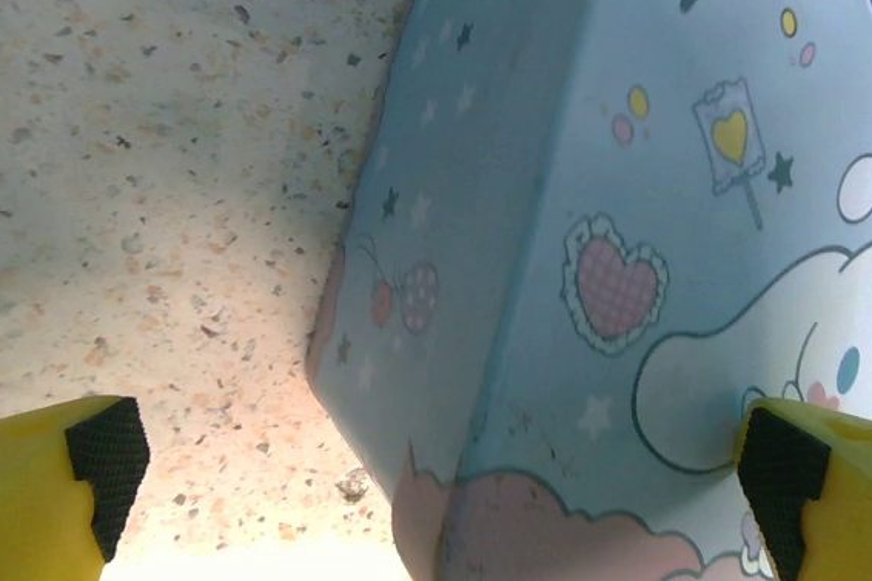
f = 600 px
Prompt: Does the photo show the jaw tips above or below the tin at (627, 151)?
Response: Below.

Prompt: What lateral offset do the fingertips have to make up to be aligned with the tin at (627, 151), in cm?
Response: Right by 2.5 cm.

